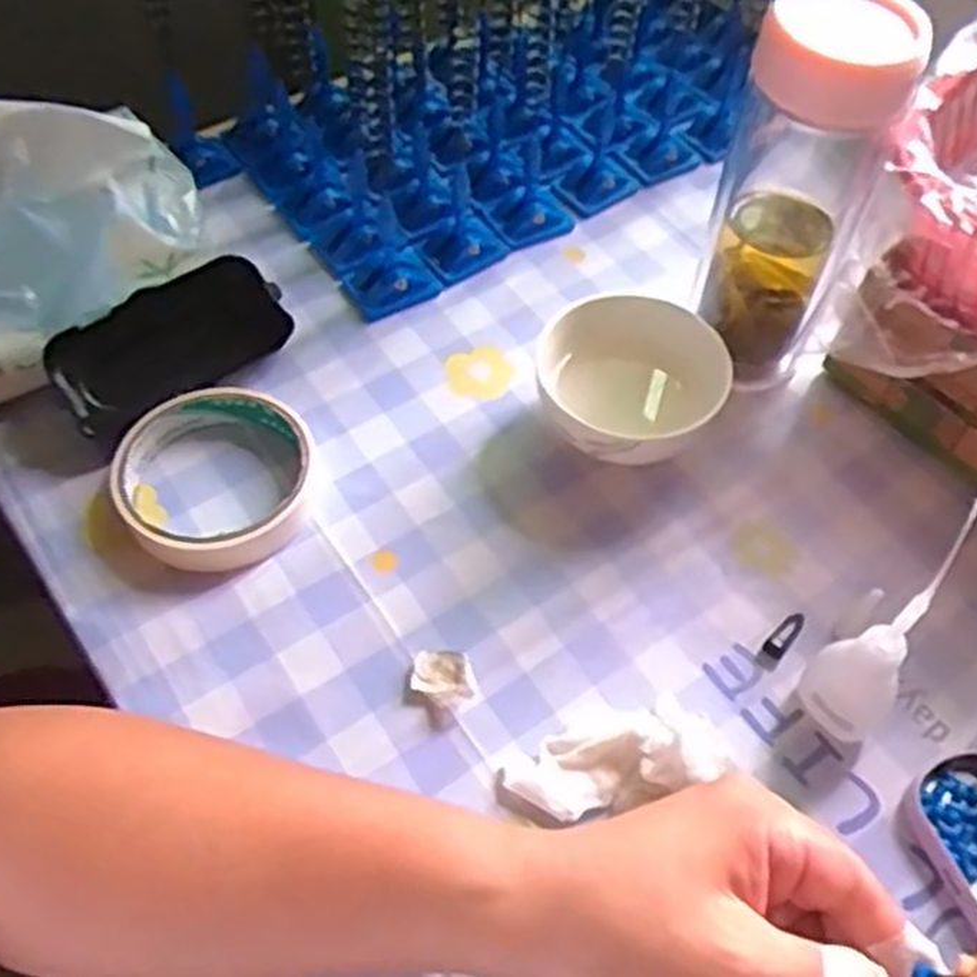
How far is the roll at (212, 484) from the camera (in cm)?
44.1
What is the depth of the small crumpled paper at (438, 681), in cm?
40.1
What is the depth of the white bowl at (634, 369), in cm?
46.8
